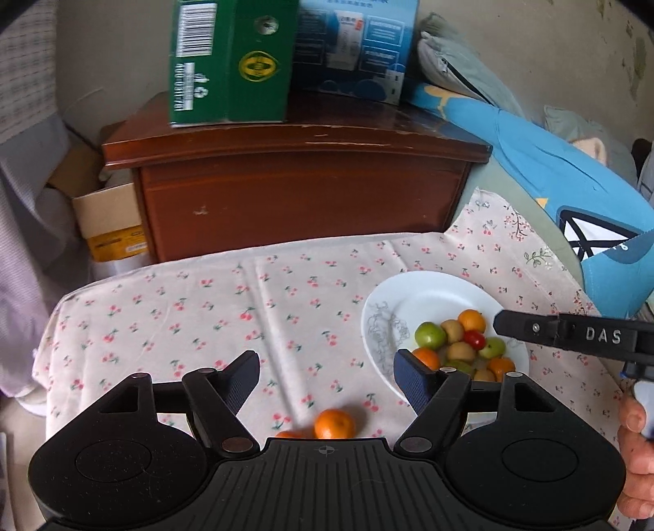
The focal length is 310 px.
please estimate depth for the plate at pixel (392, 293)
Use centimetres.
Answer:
roughly 34.6 cm
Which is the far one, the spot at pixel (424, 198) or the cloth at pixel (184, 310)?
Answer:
the spot at pixel (424, 198)
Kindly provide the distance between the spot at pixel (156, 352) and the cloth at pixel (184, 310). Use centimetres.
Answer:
roughly 5.8 cm
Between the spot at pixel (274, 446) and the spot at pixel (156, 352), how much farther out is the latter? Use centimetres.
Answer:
roughly 19.9 cm
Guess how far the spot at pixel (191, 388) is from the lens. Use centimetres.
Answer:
roughly 8.5 cm
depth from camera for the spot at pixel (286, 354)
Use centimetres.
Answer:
roughly 28.1 cm
